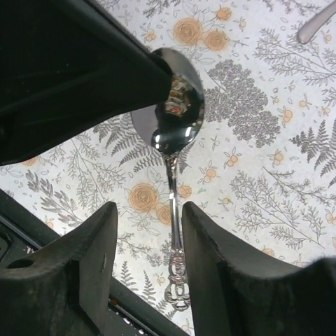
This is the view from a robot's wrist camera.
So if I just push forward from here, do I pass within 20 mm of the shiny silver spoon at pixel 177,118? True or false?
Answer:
false
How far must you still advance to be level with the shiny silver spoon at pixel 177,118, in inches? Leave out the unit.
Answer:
1.1
